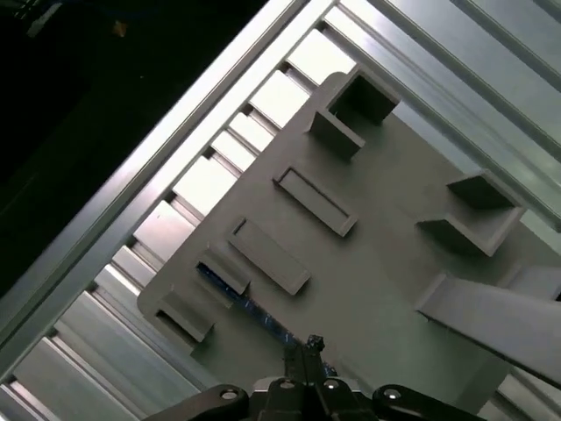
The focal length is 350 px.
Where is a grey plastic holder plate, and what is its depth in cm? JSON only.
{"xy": [371, 274], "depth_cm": 22.7}
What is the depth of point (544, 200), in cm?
23.9
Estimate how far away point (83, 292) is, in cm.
23.0
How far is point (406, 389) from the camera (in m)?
0.109
